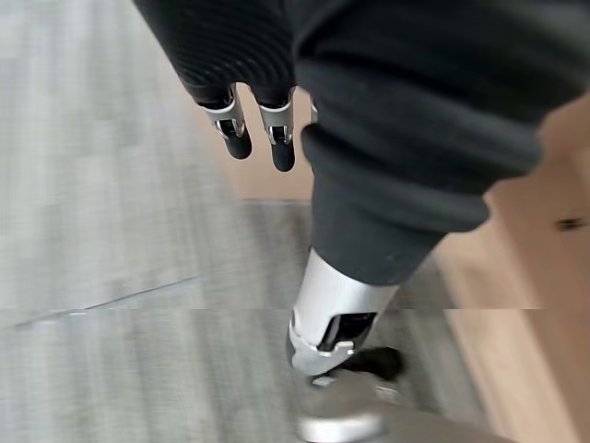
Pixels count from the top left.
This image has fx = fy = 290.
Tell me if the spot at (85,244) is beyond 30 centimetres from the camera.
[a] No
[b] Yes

b

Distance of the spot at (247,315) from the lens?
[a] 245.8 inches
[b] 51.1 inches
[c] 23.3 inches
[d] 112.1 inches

c

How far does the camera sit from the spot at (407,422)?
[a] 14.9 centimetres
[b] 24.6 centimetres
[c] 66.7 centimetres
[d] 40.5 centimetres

b

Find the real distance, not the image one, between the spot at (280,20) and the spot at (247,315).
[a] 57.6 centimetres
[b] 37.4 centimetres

a

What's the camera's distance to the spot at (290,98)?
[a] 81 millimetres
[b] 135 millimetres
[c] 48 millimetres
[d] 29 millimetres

b

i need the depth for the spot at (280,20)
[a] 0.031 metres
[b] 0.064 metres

b

